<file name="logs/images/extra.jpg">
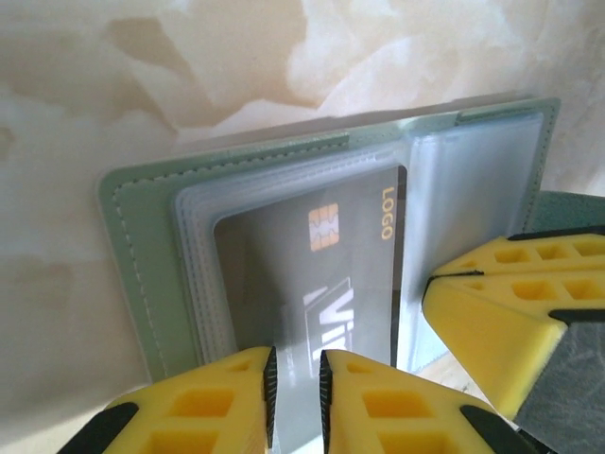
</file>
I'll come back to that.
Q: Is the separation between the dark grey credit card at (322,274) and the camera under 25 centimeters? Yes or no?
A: Yes.
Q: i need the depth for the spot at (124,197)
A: 7.3 centimeters.
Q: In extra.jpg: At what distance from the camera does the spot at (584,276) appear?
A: 10.3 centimeters.
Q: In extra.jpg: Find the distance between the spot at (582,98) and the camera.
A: 15.8 centimeters.
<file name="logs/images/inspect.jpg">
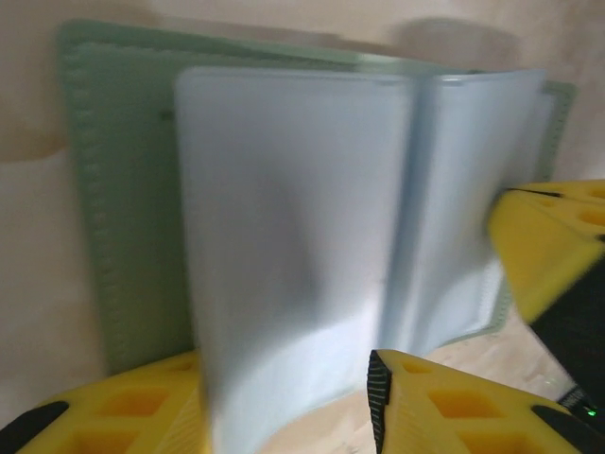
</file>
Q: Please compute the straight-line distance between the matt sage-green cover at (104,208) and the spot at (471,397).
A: 7.8 centimeters.
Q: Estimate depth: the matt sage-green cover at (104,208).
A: 6.9 centimeters.
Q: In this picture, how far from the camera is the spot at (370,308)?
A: 11.3 centimeters.
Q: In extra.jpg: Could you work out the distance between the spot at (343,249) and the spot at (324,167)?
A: 2.5 centimeters.
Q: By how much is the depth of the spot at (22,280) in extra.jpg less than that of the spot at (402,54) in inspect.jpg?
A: 2.5 centimeters.
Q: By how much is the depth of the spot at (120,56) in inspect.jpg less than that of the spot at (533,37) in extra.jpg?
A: 6.1 centimeters.
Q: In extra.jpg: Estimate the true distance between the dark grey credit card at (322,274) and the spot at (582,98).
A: 14.6 centimeters.
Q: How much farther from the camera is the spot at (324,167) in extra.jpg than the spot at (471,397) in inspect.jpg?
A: 2.3 centimeters.
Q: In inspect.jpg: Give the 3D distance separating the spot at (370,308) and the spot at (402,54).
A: 7.1 centimeters.
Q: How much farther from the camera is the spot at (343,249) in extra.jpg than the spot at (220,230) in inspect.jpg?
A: 2.8 centimeters.
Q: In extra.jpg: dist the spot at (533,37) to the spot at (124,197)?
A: 13.8 centimeters.
